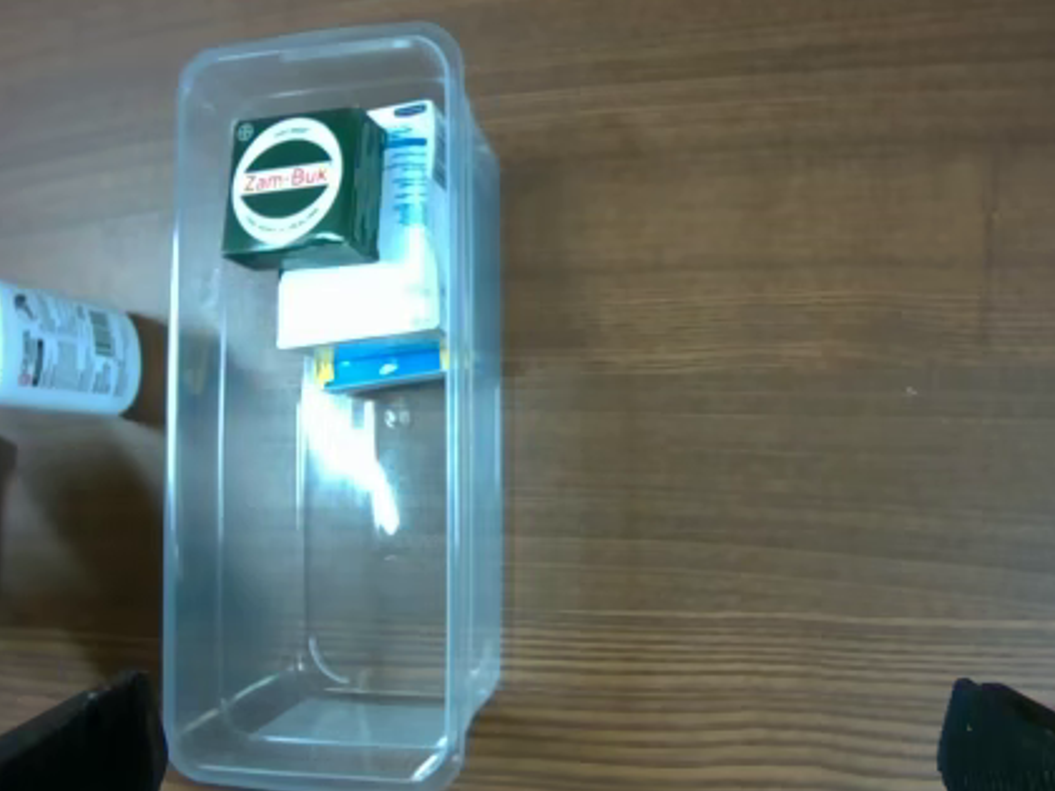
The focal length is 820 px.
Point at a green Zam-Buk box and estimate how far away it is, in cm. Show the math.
Position in the image: (310, 156)
Opposite edges: (305, 114), (305, 267)
Size in pixels = 267 − 114 = 153 px
True size ≈ 6.5 cm
Depth = focal length × true size / size in pixels = 820 × 6.5 / 153 = 34.8 cm
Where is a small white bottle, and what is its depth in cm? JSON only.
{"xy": [36, 347], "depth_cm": 39.1}
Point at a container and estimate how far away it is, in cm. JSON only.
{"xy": [332, 611], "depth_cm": 43.4}
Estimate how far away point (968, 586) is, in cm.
37.8
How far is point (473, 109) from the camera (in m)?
0.44
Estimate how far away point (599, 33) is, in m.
0.43
